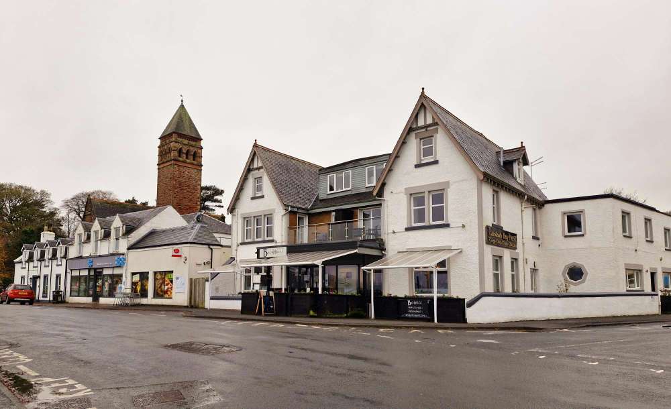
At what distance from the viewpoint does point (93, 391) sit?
26.8 feet

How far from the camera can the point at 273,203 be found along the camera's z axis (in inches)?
1315

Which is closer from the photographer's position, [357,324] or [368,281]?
[357,324]

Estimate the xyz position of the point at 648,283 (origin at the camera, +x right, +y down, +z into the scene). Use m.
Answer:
(17.40, 4.38, 29.69)

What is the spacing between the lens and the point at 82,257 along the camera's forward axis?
158 ft

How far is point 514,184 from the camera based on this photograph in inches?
1093

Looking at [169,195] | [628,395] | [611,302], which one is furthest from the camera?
[169,195]

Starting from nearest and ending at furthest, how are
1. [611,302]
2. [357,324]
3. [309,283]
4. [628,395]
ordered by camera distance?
[628,395]
[357,324]
[611,302]
[309,283]

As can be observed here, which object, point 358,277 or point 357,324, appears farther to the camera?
point 358,277

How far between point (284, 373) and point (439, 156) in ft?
61.0

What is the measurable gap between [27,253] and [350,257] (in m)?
46.6

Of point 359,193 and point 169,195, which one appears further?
point 169,195

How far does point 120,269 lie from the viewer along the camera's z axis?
4309 cm

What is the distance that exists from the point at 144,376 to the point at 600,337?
42.4 ft

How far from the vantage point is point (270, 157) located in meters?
35.3

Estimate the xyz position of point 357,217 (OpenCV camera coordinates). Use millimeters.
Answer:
(1295, 754, 30766)

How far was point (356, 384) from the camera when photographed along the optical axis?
8508mm

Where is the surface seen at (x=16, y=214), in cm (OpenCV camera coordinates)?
(-3897, 127, 6525)

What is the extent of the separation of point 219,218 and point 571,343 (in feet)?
196

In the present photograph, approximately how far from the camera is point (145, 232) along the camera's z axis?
44.2 metres

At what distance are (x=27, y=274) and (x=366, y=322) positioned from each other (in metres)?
52.4

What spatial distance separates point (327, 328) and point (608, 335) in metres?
9.16

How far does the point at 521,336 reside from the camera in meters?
16.3
